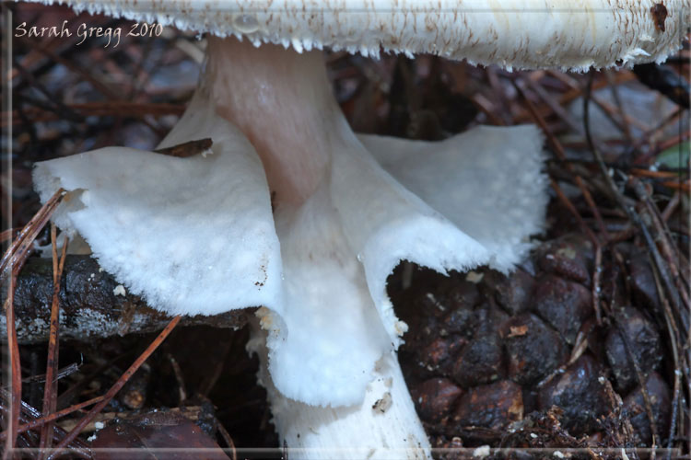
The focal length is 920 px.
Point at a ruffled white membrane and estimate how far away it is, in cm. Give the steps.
Position in the image: (318, 235)
Endpoints: (60, 224), (539, 228)
Size in pixels = √((539 − 60)² + (228 − 224)²) = 479 px
Physical size ≈ 9.1 cm
Distance from the camera = focal length × physical size / size in pixels = 920 × 9.1 / 479 = 17.5 cm
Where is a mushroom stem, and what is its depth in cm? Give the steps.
Position in the image: (316, 251)
Endpoints: (264, 45), (368, 457)
Size in pixels = √((368 − 264)² + (457 − 45)²) = 425 px
Physical size ≈ 8.5 cm
Distance from the camera = focal length × physical size / size in pixels = 920 × 8.5 / 425 = 18.4 cm
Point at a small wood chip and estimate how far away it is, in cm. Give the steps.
Position in the image: (187, 148)
Endpoints: (154, 151), (213, 143)
Size in pixels = √((213 − 154)² + (151 − 143)²) = 60 px
Physical size ≈ 1.2 cm
Distance from the camera = focal length × physical size / size in pixels = 920 × 1.2 / 60 = 18.4 cm
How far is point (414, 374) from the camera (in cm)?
19.3
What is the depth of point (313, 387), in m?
0.171
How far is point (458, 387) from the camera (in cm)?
18.9
